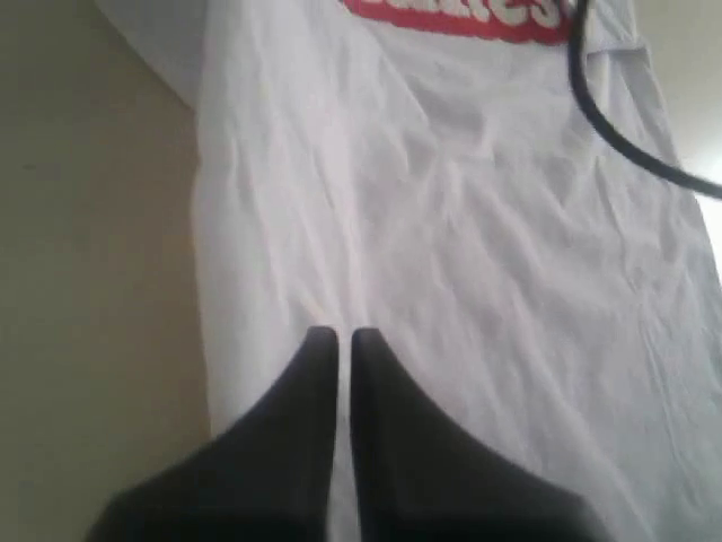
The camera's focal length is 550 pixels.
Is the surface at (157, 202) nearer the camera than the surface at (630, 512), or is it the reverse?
The surface at (157, 202) is closer to the camera.

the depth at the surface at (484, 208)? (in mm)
Depth: 347 mm.

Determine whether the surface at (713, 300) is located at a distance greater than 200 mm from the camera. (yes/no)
Yes

